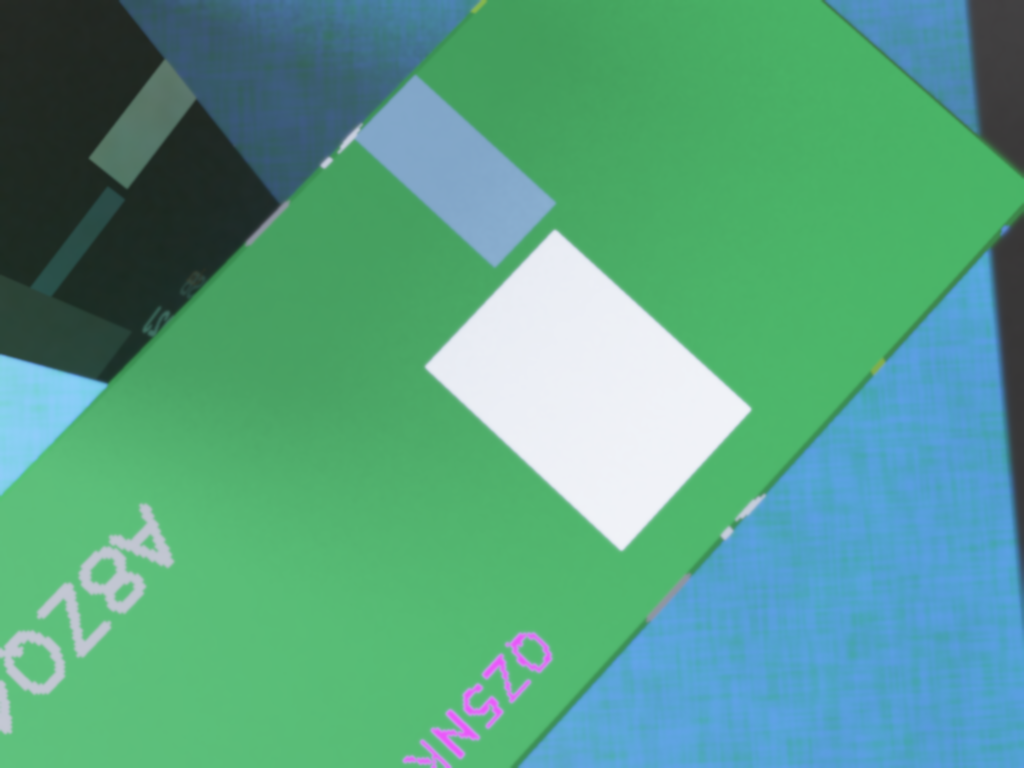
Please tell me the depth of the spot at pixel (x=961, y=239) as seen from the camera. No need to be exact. It's roughly 130 mm from the lens.
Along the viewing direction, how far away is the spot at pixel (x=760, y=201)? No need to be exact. I'd say 130 mm.
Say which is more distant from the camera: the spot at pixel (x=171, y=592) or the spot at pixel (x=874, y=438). the spot at pixel (x=874, y=438)
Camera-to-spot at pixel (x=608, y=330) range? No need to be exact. 129 mm or so.
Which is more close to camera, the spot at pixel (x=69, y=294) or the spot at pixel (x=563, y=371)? The spot at pixel (x=563, y=371), by the look of it.
